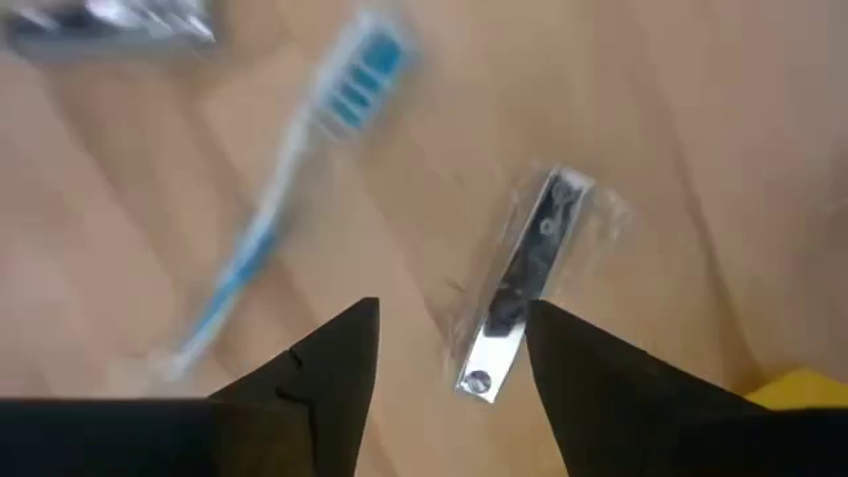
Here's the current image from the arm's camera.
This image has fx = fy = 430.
### Still short of the blue toothbrush near 251,251 after the jaws advance 2.2cm straight ahead? Yes or no?
Yes

### Work out how far left or right the blue toothbrush near 251,251 is from the claw. Answer in centimetres.
Left: 7.2cm

